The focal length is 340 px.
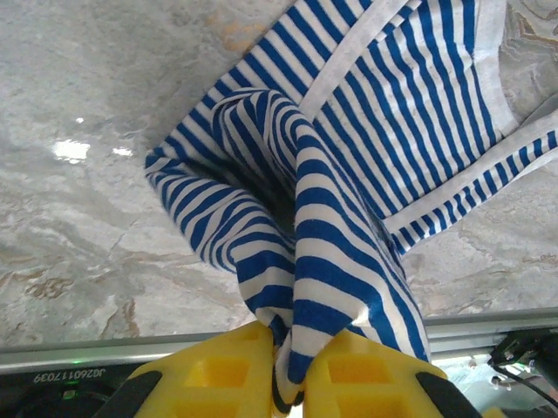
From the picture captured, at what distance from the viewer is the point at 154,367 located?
6.5 cm

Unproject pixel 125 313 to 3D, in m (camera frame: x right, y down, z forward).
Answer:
(-0.108, 0.071, 0.234)

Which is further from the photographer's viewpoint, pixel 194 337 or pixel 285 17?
pixel 194 337

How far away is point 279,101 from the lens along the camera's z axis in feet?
0.47

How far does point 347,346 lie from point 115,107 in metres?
0.15

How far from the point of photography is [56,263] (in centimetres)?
19.6

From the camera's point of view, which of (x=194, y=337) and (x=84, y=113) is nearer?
(x=84, y=113)

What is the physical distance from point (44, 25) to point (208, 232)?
104mm

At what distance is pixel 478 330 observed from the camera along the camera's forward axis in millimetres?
418

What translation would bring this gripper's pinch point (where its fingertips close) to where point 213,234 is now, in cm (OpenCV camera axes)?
(-2.7, -2.6, 3.5)

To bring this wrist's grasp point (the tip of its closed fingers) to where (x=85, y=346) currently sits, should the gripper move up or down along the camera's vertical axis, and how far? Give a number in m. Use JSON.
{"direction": "down", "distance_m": 0.062}

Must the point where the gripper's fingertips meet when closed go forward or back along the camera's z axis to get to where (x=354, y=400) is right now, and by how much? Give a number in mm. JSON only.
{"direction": "back", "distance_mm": 36}

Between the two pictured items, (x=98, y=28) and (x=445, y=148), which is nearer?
(x=98, y=28)

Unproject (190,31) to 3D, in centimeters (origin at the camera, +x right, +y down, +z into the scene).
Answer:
(-4.1, -7.8, 14.8)

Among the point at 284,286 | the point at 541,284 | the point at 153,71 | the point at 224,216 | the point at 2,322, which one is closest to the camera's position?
the point at 284,286

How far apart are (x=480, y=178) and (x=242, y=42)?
0.657 feet

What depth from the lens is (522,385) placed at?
59.0 cm

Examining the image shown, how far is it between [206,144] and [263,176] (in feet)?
0.11

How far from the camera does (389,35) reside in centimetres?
17.3

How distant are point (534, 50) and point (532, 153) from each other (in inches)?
3.30

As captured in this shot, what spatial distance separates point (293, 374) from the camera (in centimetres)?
7.1

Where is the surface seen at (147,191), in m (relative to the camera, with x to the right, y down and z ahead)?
(-0.074, -0.010, 0.186)

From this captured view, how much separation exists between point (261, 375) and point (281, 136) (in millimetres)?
95

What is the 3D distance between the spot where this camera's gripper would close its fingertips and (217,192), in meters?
0.07

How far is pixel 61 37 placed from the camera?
13.7cm

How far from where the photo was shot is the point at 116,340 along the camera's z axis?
246mm

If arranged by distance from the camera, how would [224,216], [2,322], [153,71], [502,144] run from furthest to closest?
1. [502,144]
2. [2,322]
3. [153,71]
4. [224,216]
